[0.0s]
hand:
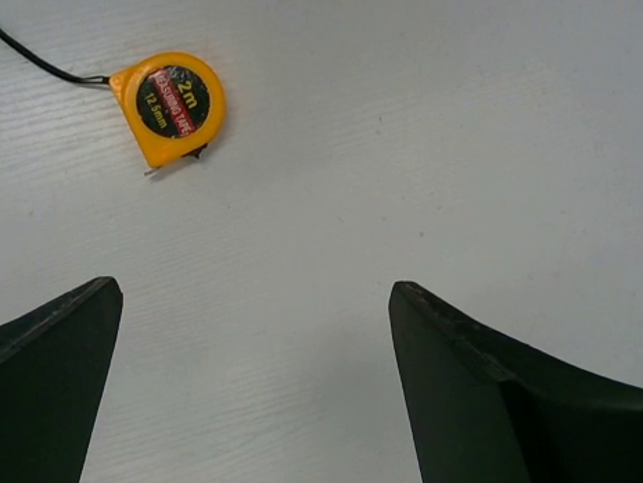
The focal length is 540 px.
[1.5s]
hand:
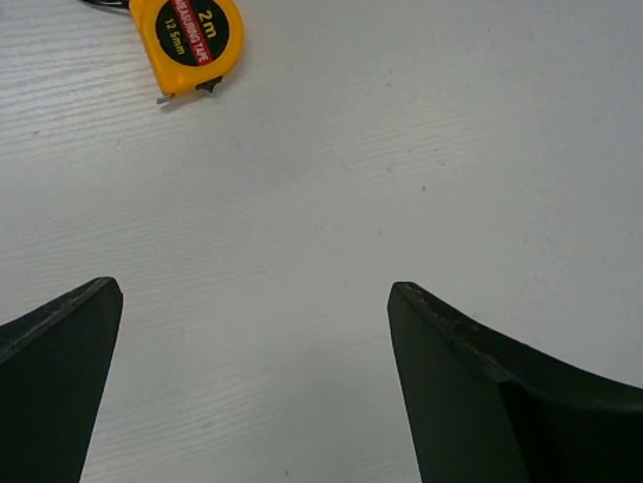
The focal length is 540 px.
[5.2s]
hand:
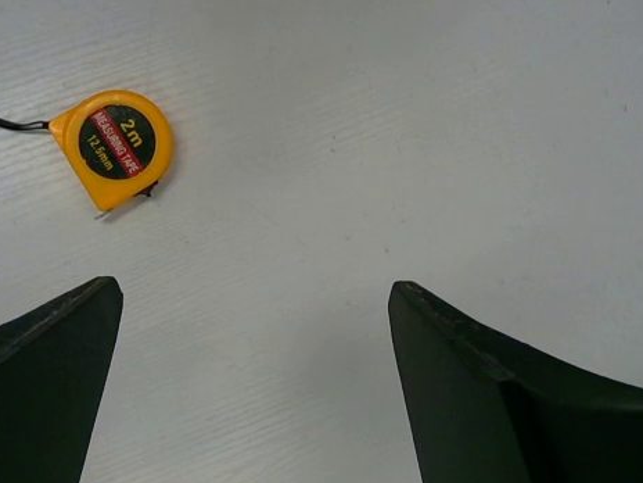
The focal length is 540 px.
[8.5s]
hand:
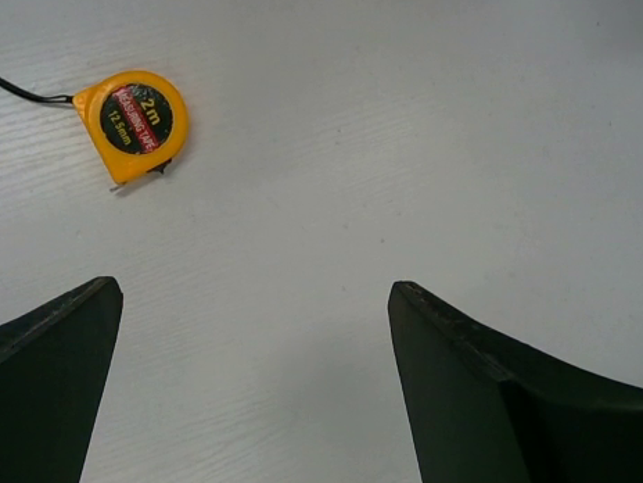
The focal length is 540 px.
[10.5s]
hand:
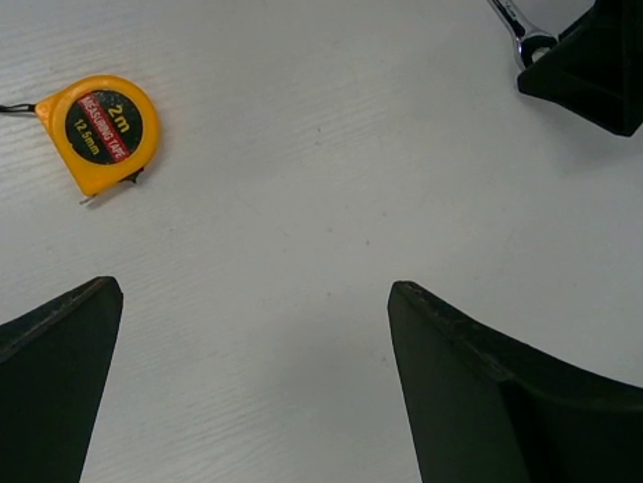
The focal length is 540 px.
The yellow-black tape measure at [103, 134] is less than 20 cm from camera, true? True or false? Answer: false
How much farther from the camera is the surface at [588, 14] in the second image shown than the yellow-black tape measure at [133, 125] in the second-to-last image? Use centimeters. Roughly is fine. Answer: 7
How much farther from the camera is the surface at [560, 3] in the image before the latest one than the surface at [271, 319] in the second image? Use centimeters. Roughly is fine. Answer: 5
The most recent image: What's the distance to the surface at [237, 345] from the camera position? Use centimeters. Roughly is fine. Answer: 32
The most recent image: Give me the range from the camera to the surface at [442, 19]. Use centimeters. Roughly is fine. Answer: 34
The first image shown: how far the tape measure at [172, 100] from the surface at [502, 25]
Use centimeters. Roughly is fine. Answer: 21
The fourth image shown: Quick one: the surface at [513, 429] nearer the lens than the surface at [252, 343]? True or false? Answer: true
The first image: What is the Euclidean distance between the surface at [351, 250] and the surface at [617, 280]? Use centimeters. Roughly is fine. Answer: 18
